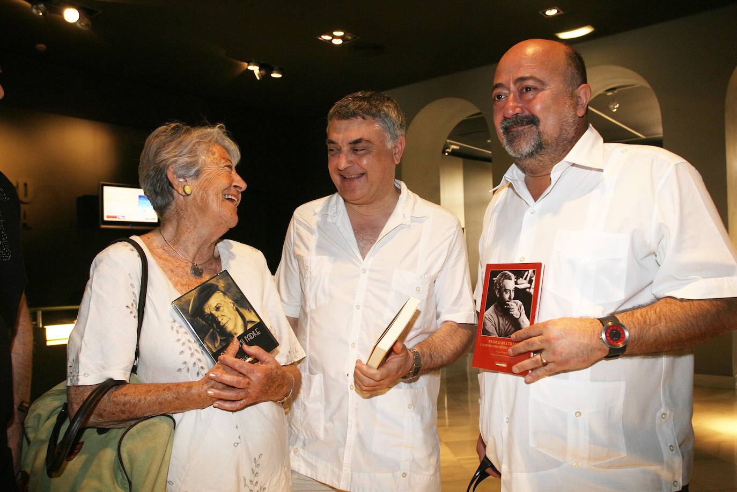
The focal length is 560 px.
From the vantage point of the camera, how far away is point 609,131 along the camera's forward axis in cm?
1291

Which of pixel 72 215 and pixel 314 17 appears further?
pixel 72 215

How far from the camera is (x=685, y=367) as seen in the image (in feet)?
5.55

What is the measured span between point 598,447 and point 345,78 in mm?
7365

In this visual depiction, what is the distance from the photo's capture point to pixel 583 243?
5.56 feet

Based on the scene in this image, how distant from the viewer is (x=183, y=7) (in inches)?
226

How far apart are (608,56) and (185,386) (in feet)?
23.0

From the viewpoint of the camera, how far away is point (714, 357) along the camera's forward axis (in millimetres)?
6309

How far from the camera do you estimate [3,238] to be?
1525 mm

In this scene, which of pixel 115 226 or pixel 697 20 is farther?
pixel 115 226

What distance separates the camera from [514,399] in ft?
5.81

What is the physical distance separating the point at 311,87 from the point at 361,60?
4.68ft

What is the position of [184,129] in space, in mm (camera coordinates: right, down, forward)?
(-620, -393, 1882)

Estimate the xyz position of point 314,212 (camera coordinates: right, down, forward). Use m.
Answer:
(-0.23, -0.14, 2.36)

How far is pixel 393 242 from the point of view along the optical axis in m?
2.19

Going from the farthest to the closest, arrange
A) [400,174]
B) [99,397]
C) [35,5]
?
1. [400,174]
2. [35,5]
3. [99,397]

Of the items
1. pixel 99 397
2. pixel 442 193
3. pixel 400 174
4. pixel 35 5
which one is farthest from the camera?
pixel 442 193

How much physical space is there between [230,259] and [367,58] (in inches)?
239

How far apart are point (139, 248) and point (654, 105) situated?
11.1 m

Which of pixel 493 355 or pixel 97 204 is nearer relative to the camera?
pixel 493 355

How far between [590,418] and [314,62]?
6741 millimetres

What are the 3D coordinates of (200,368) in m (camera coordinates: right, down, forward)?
(-0.49, 0.36, 1.64)

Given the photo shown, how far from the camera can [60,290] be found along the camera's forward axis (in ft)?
24.6
